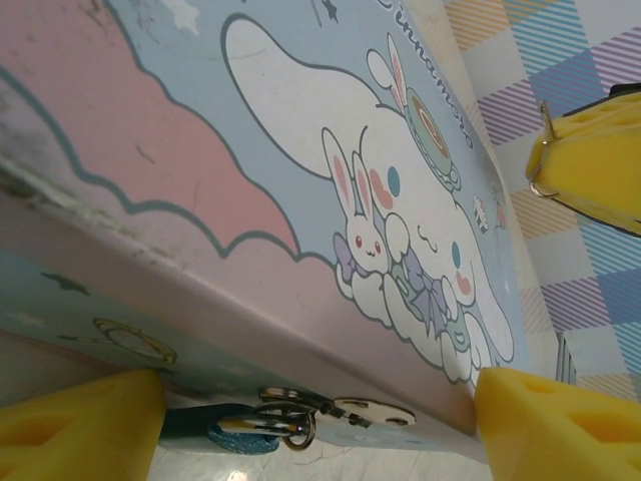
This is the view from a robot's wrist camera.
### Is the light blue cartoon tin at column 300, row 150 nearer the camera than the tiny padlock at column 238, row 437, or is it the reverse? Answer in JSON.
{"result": "light blue cartoon tin"}

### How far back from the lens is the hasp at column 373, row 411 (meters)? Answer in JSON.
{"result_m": 0.083}

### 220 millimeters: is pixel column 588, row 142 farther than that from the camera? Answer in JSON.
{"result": false}

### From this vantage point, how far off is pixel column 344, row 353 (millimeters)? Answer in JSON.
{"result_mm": 65}

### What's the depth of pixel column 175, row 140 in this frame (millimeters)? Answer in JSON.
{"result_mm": 53}

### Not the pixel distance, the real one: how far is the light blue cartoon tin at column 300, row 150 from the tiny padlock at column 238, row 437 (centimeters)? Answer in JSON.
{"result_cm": 6.6}

